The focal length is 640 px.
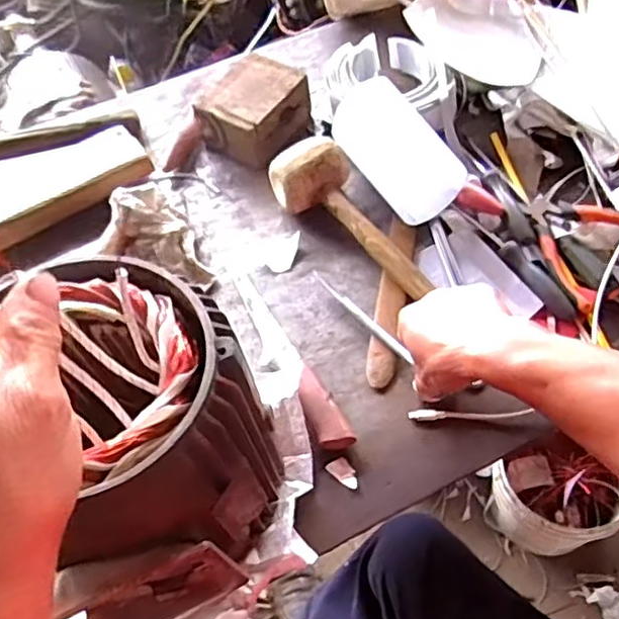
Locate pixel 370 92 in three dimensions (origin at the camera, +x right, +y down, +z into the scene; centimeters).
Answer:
(6.6, -21.8, 69.0)

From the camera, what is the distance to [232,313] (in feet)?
2.150

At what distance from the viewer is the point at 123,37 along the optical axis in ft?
5.683

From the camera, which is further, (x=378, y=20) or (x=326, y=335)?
(x=378, y=20)

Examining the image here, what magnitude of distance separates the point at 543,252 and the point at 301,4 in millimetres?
850

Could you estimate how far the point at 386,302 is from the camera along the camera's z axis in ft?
2.083

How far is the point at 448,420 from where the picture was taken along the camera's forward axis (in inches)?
21.94

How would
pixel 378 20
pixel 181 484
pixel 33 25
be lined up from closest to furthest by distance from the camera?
pixel 181 484, pixel 378 20, pixel 33 25

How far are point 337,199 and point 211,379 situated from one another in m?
0.348

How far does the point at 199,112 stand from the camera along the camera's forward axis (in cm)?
76.2

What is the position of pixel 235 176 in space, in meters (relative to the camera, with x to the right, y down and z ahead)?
(-0.080, -0.146, 0.768)

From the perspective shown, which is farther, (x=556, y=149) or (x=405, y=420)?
(x=556, y=149)

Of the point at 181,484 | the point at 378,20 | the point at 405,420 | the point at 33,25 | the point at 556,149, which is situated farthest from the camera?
the point at 33,25

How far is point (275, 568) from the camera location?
48.5 cm

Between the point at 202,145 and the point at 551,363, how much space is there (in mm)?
532

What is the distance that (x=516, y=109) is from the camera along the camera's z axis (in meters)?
0.745

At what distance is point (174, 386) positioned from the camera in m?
0.383

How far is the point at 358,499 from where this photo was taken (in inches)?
20.85

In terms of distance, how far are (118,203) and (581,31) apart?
1.752ft

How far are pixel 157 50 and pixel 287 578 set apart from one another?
1369mm

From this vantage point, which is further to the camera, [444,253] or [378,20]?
[378,20]

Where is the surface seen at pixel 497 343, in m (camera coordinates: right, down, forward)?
(0.137, 0.025, 0.451)

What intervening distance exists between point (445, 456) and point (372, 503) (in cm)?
7.7
